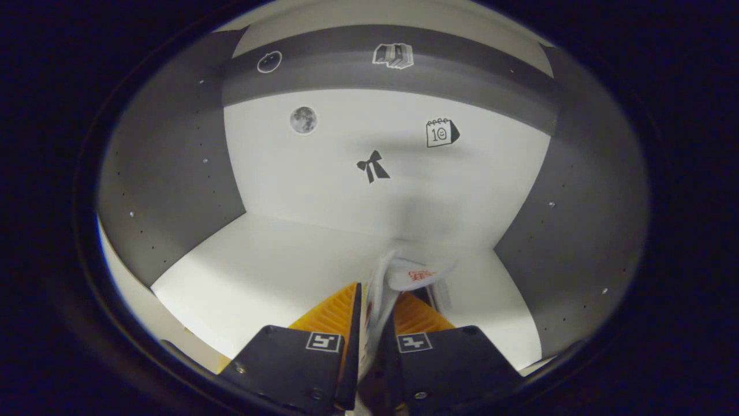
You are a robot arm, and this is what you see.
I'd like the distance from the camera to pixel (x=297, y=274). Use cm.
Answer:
20.2 centimetres, roughly.
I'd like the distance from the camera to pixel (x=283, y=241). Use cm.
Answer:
25.6 centimetres, roughly.
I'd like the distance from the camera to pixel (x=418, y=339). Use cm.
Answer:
6.3 centimetres, roughly.
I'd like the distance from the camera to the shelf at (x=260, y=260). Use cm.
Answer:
21.1 centimetres, roughly.
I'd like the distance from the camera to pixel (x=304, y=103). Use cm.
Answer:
17.4 centimetres, roughly.
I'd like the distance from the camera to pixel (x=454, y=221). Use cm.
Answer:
25.4 centimetres, roughly.
